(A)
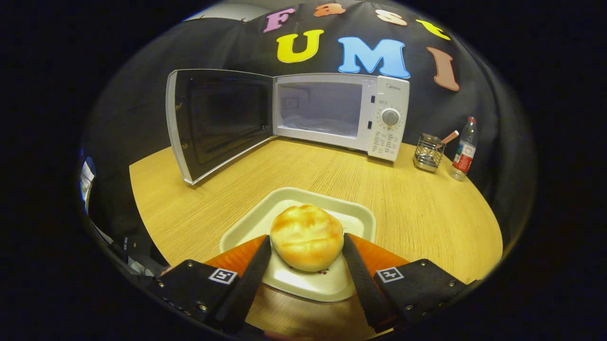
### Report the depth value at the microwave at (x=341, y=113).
roughly 42.4 cm

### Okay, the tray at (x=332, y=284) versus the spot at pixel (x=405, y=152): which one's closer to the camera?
the tray at (x=332, y=284)

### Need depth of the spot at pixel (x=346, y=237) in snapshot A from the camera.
roughly 14.3 cm

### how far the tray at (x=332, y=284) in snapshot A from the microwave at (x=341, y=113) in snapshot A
roughly 46.4 cm

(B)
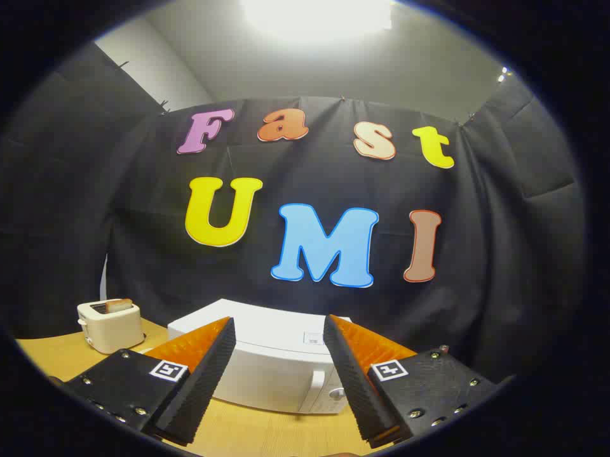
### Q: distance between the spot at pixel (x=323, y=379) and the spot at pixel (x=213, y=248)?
roughly 61.3 cm

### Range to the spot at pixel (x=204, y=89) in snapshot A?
roughly 20.6 cm

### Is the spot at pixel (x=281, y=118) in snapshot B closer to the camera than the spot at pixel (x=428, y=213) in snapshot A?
no

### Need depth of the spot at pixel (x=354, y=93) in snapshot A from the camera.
roughly 35.4 cm

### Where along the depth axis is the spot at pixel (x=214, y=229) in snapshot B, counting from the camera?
roughly 71.9 cm

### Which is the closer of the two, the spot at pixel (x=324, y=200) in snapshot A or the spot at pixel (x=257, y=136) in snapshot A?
the spot at pixel (x=324, y=200) in snapshot A

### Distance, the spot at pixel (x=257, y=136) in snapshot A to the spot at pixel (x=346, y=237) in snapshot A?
roughly 40.6 cm

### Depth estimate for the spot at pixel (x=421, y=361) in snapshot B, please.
roughly 6.6 cm

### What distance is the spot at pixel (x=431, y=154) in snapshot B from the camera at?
roughly 75.7 cm

